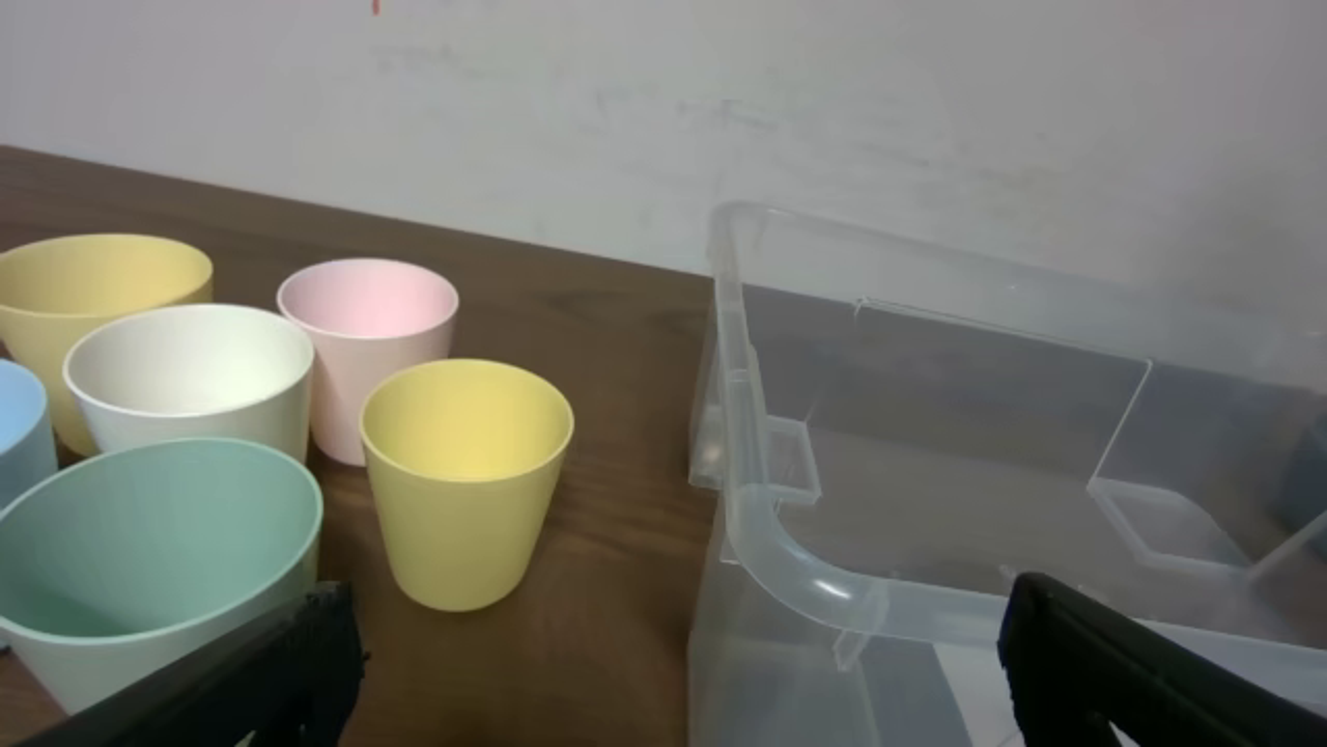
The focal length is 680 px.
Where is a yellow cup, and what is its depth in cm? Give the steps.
Pixel: (467, 424)
Endpoints: (410, 593), (487, 361)
Size in the image = sqrt((487 - 410)^2 + (593 - 361)^2) = 244 px
Real size ≈ 9.9 cm
Depth = focal length * real size / size in the image = 680 * 9.9 / 244 = 27.6 cm
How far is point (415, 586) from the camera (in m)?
0.27
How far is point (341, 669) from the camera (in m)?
0.09
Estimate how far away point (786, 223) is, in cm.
36.3
